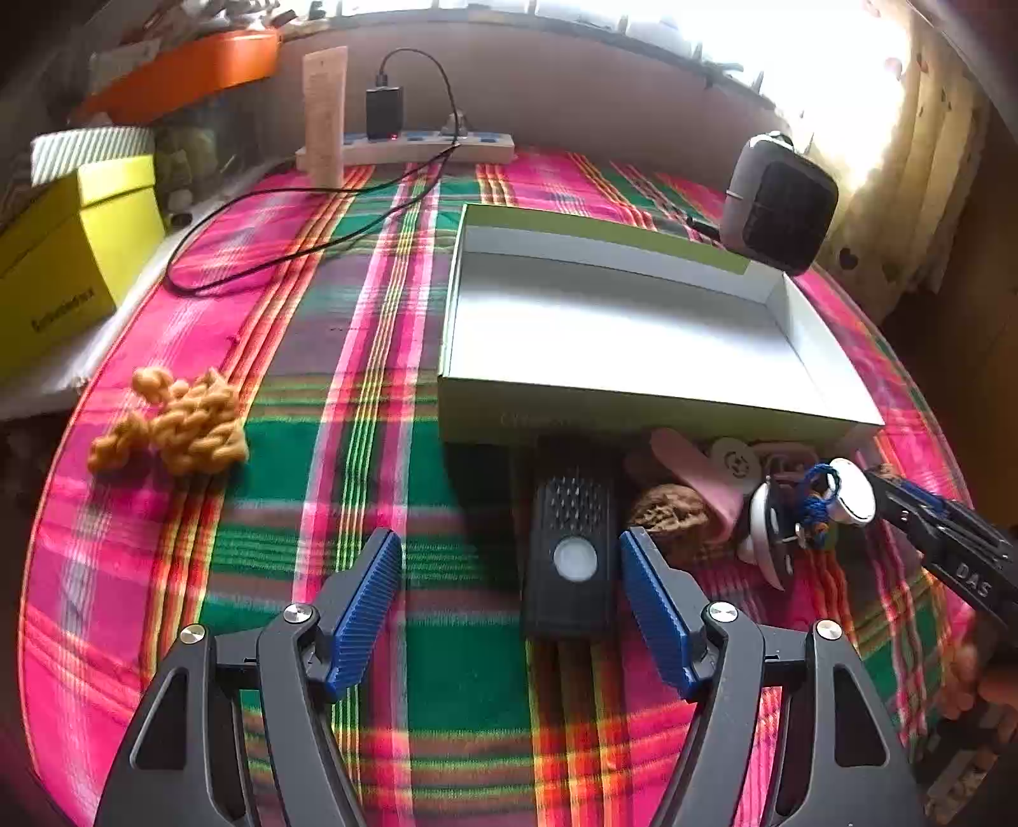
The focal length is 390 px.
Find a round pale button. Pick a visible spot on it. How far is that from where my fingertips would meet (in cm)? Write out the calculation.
Where the fingertips would meet: at (508, 534), depth ~ 13.1 cm
Round pale button: at (573, 548), depth ~ 10.9 cm
Ahead = object depth - fingertip depth = 10.9 - 13.1 = -2.2 cm
Right of the fingertips ~ 1.9 cm
Down from the fingertips ~ -0.1 cm
Distance = sqrt(ahead**2 + right**2 + down**2) = sqrt((-2.2)**2 + 1.9**2 + (-0.1)**2) = 2.9 cm
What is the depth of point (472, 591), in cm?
11.8
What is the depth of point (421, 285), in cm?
20.5
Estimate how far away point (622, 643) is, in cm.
11.2
